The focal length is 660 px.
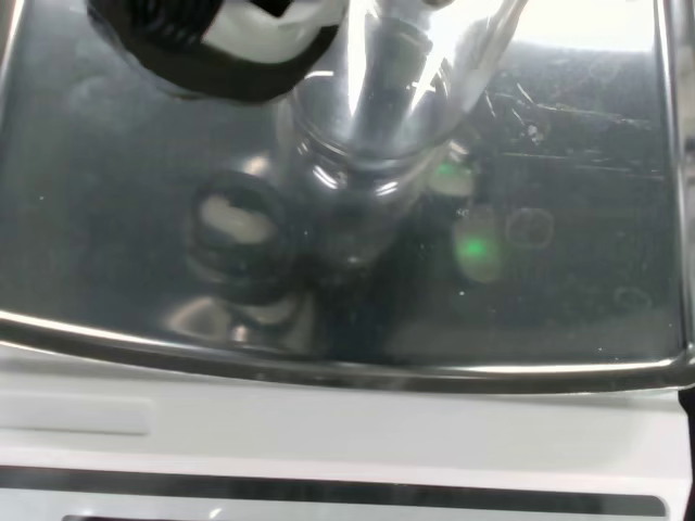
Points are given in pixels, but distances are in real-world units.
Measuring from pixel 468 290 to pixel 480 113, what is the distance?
0.049m

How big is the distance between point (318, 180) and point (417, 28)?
4.9 cm

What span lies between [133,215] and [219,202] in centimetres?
2.1

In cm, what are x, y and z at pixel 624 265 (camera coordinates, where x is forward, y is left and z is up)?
(17.1, -7.0, -0.1)

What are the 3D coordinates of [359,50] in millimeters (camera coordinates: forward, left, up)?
(174, -2, 55)

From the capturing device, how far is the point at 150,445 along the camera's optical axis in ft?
0.524

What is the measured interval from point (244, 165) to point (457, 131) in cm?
5.7

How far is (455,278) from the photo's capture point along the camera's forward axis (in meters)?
0.165

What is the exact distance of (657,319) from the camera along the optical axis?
167mm

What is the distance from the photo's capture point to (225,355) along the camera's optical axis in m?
0.153

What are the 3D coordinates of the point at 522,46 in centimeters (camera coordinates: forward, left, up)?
(18.5, -4.8, 6.0)

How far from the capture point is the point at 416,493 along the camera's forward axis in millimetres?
166

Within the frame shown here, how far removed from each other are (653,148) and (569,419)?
3.00 inches

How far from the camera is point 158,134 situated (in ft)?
0.543

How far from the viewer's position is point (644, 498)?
0.567 ft

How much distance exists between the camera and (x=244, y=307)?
0.157 meters

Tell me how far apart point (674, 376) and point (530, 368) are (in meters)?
0.035

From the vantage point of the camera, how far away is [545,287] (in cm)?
16.7
